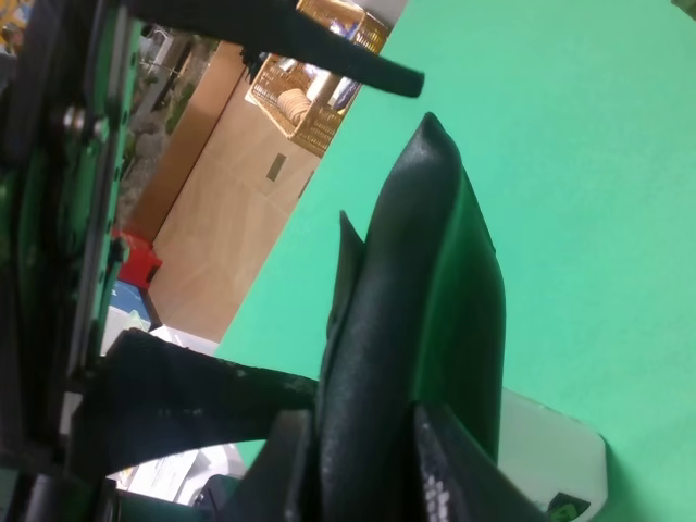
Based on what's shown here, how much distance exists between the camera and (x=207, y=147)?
4321mm

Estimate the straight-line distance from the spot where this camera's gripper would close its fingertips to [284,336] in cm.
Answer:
52.6

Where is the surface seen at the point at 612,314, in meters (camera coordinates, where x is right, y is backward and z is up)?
(0.145, -0.359, -0.027)

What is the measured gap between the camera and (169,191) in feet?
14.126

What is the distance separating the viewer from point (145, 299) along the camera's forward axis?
3.893m

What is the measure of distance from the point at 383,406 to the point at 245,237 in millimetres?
3168

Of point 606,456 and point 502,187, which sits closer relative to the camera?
point 606,456

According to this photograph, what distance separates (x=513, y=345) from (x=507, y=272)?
54 mm

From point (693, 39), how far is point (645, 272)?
0.154 metres

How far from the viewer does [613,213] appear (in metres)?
0.387

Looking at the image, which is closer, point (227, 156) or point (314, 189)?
point (314, 189)

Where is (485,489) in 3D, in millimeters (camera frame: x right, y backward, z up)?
(17, -82, -28)

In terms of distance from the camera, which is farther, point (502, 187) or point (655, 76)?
point (502, 187)

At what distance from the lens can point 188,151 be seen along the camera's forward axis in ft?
14.013

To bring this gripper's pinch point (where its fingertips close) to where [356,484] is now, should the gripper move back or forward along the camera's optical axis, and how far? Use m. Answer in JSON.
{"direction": "back", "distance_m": 0.030}

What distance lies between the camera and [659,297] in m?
0.343

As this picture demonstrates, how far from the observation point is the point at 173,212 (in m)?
4.320

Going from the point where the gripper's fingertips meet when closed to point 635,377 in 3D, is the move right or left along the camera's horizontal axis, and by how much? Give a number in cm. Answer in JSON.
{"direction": "right", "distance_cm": 14.2}

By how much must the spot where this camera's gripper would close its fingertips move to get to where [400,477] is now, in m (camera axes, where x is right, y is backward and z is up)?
(0.003, 0.026, 0.000)

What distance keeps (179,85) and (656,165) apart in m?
4.123

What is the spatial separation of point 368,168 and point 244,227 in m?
2.682

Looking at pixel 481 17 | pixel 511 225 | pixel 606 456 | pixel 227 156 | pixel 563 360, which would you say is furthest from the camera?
pixel 227 156

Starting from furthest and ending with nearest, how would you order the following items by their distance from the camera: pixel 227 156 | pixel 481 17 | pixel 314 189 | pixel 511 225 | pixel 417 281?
1. pixel 227 156
2. pixel 314 189
3. pixel 481 17
4. pixel 511 225
5. pixel 417 281

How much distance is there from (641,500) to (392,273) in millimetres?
259

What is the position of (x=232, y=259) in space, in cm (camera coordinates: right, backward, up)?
(-55.9, -322.0, 3.0)

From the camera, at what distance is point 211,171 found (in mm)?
4049

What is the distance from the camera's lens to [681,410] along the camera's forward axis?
1.017 feet
